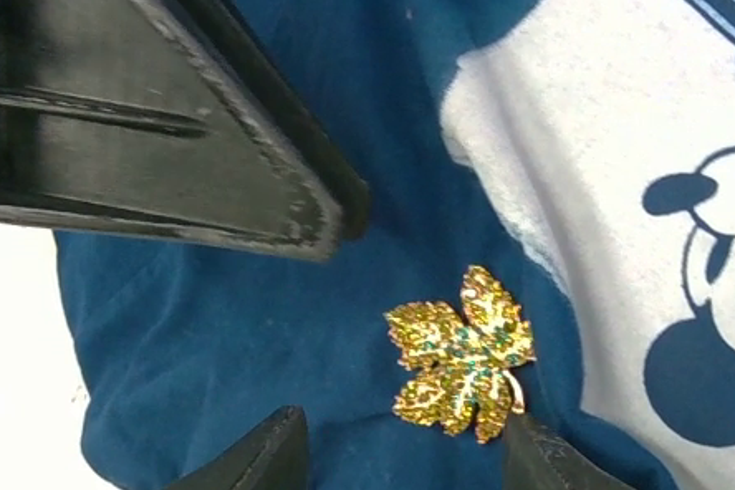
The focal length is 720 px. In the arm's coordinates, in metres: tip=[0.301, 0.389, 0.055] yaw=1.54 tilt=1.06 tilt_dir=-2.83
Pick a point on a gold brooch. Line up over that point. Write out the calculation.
Gold brooch: at (464, 355)
Where the gripper would land: (477, 421)
Error right in the image ≈ -0.003 m
Error up in the image ≈ 0.017 m
Image right, in the arm's axes = (cos(yaw), sin(yaw)) = (cos(1.54), sin(1.54)) = (0.031, 1.000)
Image up, in the arm's axes = (-sin(yaw), cos(yaw)) = (-1.000, 0.031)
Move = error right * image right + error up * image up = -0.003 * (0.031, 1.000) + 0.017 * (-1.000, 0.031) = (-0.017, -0.002) m
Target = tip + move = (0.301, 0.389) + (-0.017, -0.002) = (0.284, 0.387) m
Distance to move = sqrt((-0.017)^2 + (-0.002)^2) = 0.017 m
Lined up before the move (within 0.02 m)? 0.017 < 0.02, so yes
